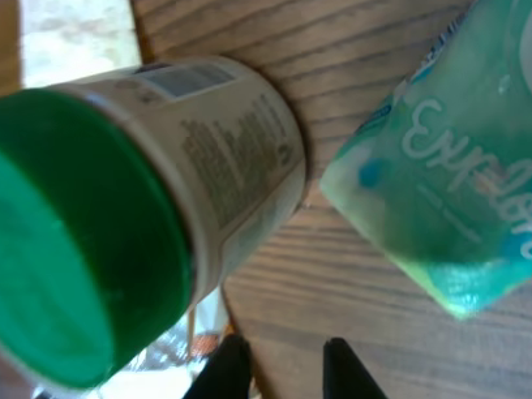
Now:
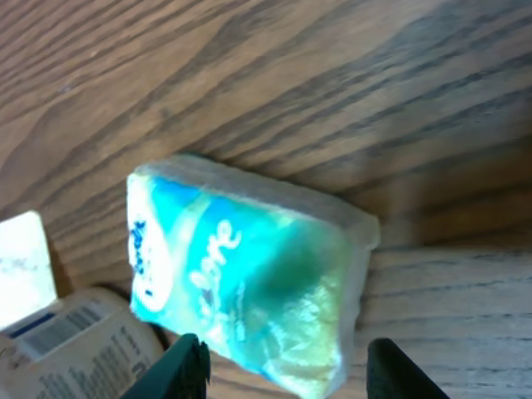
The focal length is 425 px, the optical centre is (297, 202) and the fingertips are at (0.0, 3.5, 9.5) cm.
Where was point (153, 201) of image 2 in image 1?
out of view
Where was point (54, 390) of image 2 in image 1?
[201, 142]
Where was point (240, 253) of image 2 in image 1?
out of view
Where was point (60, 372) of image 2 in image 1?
[205, 122]
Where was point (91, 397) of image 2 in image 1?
[243, 166]
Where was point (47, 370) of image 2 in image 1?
[188, 116]
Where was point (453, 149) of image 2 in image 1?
out of view
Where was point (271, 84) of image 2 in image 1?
out of view
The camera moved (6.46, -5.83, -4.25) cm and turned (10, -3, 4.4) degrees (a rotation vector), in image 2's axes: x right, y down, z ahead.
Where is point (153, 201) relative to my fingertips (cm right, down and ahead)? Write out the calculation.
Match in image 1: out of view, so can't triangulate
Depth by eye ≈ 11.9 cm
Right of the camera = (x − centre x) × depth / focal length = (153 − 297) × 11.9 / 425 = -4.0 cm
Down from the camera = (y − centre y) × depth / focal length = (201 − 202) × 11.9 / 425 = 0.0 cm
From the fingertips = (right, down, depth) − fingertips = (-4.0, 0.0, 11.9) − (0.0, 3.5, 9.5) = (-4.0, -3.5, 2.4) cm
Would the fingertips close on that exact spot? no
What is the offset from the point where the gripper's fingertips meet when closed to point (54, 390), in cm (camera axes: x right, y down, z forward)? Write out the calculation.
Match in image 1: (201, 142)
Lens distortion: small
With the camera's turn undone = (201, 142) rotated by (-10, 3, -4.4) degrees = (223, 223)
Shift in x = 223 − 54 = 169 px
Pixels from centre = 223 − 297 = -74 px
Depth = (focal length × move right − pixels from centre × move ahead) / shift = (425 × 6.46 − (-74) × (-4.25)) / 169 = (2745.5 − 314.5) / 169 = 2431 / 169 = 14.4 cm
Right of the camera ≈ -8.4 cm
Down from the camera ≈ 6.5 cm
From the fingertips = (right, down, depth) − fingertips = (-8.4, 6.5, 14.4) − (0.0, 3.5, 9.5) = (-8.4, 3.0, 4.9) cm
Would the fingertips close on that exact spot? no
